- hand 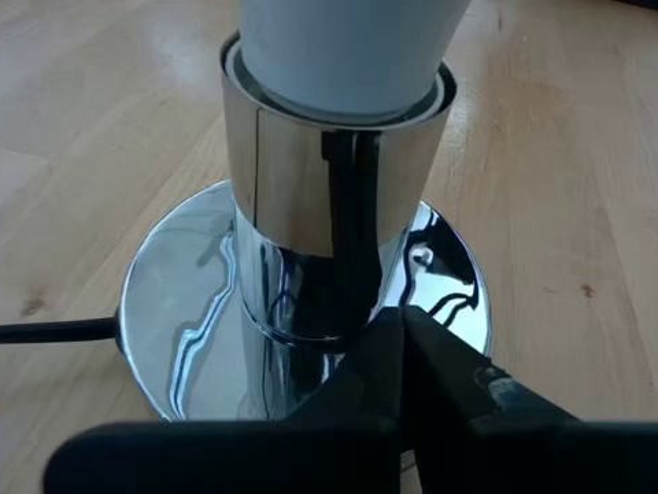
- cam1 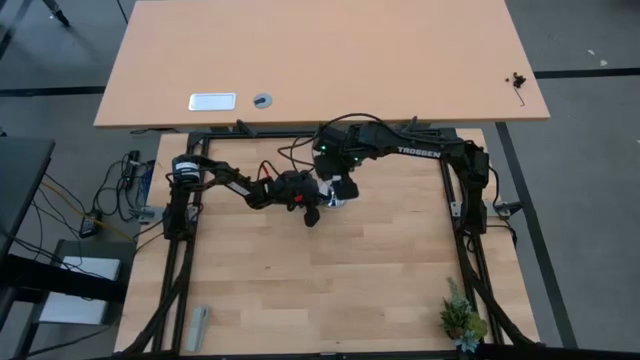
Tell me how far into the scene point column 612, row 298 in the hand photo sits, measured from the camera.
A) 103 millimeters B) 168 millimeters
B) 168 millimeters

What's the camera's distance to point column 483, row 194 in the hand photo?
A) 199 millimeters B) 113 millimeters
A) 199 millimeters

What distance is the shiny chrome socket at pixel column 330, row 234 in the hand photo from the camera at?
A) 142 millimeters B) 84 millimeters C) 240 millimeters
B) 84 millimeters

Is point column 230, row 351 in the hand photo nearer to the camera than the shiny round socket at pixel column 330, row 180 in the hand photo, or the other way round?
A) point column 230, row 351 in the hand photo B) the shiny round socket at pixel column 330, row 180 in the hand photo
B) the shiny round socket at pixel column 330, row 180 in the hand photo

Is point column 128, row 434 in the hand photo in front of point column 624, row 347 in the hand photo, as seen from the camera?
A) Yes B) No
A) Yes

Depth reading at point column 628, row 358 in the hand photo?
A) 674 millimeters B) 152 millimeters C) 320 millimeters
B) 152 millimeters

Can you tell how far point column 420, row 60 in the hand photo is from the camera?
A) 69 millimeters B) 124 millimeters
A) 69 millimeters

